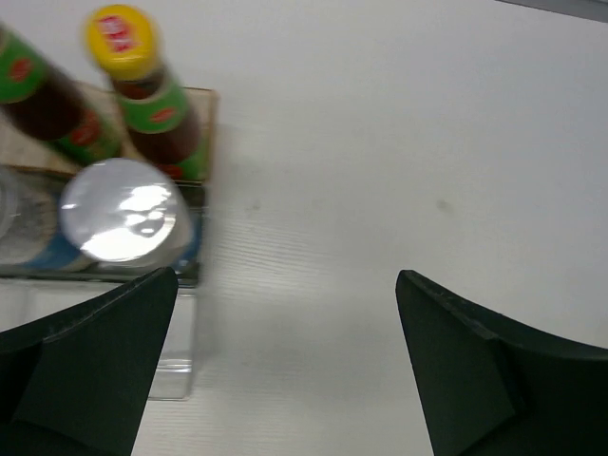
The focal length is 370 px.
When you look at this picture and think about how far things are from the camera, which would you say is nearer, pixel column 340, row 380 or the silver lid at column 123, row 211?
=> the silver lid at column 123, row 211
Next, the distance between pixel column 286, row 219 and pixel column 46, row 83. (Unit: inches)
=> about 8.3 inches
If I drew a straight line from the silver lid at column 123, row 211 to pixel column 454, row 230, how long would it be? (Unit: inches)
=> about 12.4 inches
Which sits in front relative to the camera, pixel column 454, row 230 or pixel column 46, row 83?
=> pixel column 46, row 83
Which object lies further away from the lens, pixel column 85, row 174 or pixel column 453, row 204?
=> pixel column 453, row 204
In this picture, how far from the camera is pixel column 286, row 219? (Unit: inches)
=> about 14.2 inches
